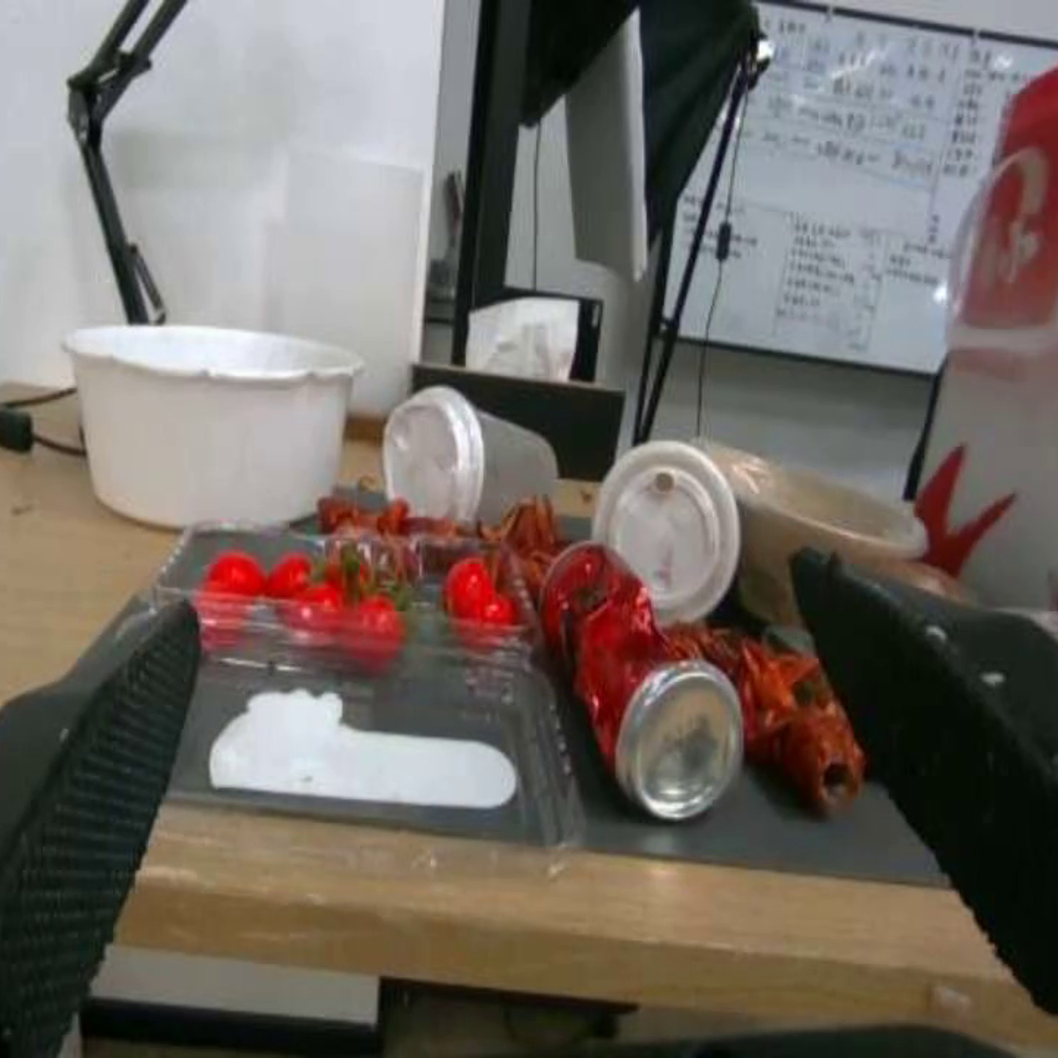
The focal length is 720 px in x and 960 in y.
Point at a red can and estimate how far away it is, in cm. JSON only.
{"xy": [645, 682], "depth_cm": 27.1}
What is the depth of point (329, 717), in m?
0.305
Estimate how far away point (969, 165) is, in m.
2.502
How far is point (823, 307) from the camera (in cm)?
258.7
